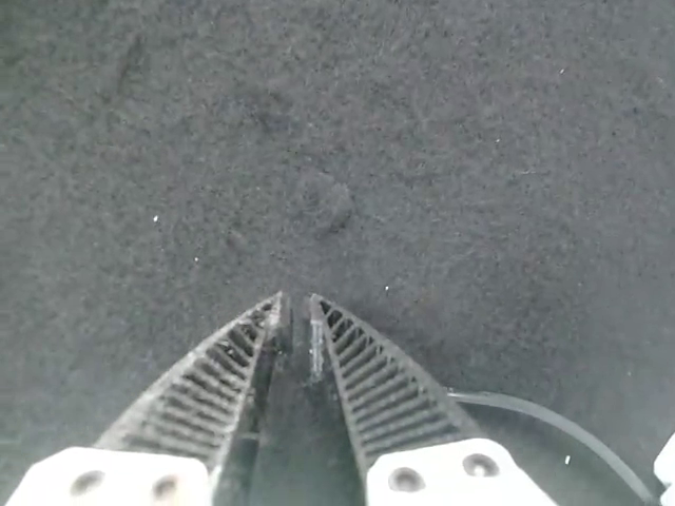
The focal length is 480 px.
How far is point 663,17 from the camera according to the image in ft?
0.605

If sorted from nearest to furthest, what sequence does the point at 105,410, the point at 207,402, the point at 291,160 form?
the point at 207,402, the point at 105,410, the point at 291,160

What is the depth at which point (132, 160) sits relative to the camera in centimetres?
14.4

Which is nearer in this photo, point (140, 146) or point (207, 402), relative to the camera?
point (207, 402)

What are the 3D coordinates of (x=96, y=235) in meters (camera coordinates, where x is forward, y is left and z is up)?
(0.140, 0.068, 0.003)

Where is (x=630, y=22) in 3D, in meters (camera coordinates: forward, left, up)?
(0.181, -0.113, 0.085)

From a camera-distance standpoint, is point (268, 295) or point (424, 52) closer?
point (268, 295)

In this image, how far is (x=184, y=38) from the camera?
0.150m

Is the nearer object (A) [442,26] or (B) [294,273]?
(B) [294,273]

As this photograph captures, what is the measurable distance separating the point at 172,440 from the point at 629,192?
0.546 ft

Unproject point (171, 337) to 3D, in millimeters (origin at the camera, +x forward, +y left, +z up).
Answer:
(136, 45, -26)

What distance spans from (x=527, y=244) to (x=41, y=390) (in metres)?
0.153

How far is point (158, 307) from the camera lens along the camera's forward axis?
137mm

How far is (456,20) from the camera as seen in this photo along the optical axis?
0.167 m

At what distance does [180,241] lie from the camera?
14.0 cm

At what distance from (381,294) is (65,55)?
0.390ft

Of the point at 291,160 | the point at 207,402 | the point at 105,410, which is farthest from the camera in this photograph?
the point at 291,160

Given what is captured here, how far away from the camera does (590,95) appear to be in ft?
0.566

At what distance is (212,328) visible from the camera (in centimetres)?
13.8

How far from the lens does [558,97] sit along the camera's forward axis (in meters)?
0.170

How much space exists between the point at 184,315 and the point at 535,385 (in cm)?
11.2

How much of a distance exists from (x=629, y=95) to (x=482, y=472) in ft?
0.517

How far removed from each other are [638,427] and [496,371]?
5.4 centimetres
